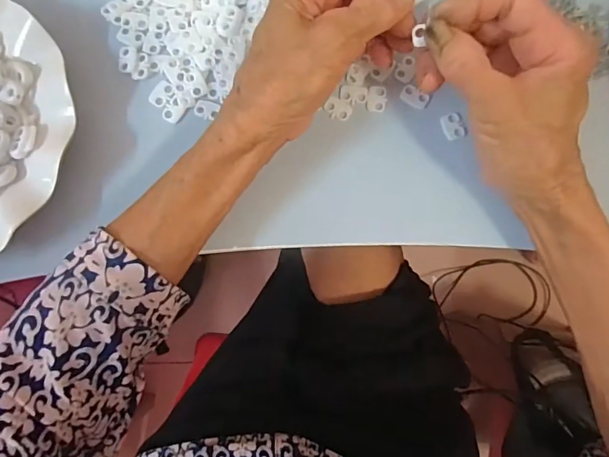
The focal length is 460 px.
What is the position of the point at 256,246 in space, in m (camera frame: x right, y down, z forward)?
(-0.032, 0.011, 0.303)

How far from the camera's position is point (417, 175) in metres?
0.31

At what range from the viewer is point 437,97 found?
0.30 m

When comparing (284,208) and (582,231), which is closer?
(582,231)

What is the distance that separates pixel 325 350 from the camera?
0.46 metres

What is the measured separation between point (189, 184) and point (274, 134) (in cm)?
5.2

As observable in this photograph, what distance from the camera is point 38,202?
0.27 metres

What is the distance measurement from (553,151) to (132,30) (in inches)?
10.54

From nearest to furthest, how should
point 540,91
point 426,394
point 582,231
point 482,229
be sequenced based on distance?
point 540,91
point 582,231
point 482,229
point 426,394

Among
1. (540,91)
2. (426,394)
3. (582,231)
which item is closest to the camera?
(540,91)

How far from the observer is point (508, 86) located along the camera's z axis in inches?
9.05

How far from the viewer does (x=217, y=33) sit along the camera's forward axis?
29.5cm

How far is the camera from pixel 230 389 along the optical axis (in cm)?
46.6

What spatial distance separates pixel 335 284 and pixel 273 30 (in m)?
0.27

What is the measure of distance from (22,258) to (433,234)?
0.26 m

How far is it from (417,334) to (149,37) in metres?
0.33

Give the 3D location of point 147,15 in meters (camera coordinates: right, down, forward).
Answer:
(-0.106, -0.145, 0.298)

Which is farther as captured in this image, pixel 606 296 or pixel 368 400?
pixel 368 400

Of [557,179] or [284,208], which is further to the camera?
[284,208]

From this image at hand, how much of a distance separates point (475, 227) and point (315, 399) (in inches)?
9.16

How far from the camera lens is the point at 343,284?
1.463ft

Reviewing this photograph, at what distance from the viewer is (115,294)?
0.802ft

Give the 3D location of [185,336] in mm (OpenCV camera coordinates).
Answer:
(-258, 230, 1014)
